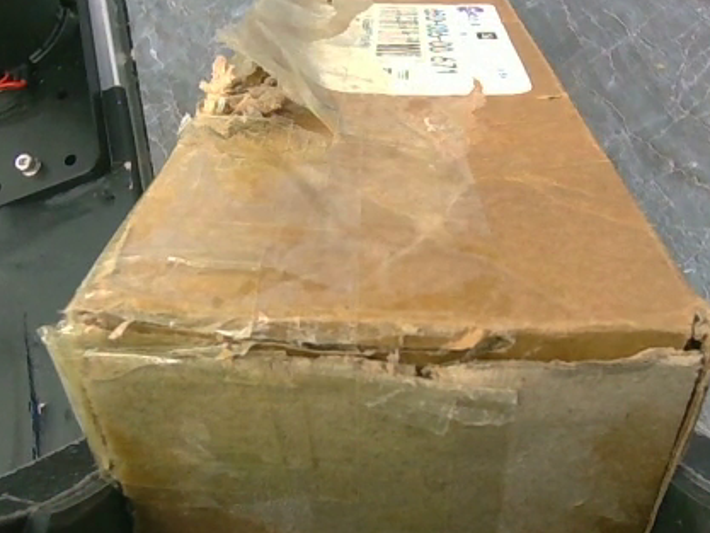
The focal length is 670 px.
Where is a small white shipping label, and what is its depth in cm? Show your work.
Pixel: (443, 48)
Endpoints: (307, 50), (515, 50)
Apparent size = 515 - 307 = 208 px
Real size ≈ 4.8 cm
Distance = focal length * real size / apparent size = 670 * 4.8 / 208 = 15.5 cm
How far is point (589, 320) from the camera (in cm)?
7.0
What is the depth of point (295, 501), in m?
0.08
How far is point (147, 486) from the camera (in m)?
0.08
